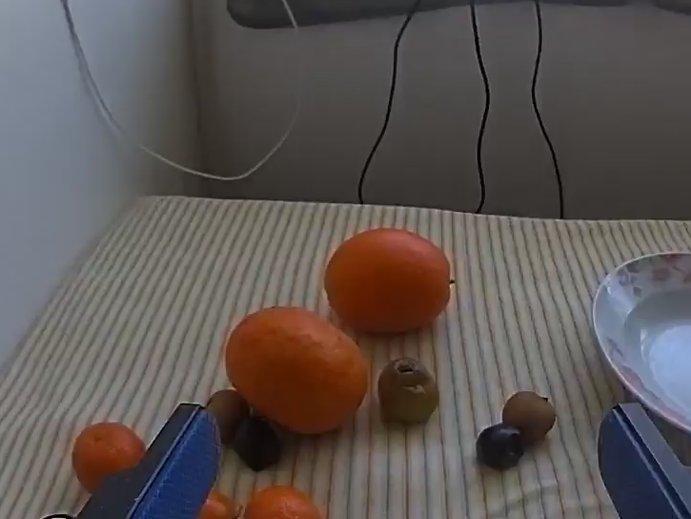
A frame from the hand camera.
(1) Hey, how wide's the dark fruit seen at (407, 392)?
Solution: ~3.1 cm
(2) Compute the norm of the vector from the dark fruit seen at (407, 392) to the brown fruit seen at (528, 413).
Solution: ~6.4 cm
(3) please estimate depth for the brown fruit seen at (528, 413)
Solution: ~28.9 cm
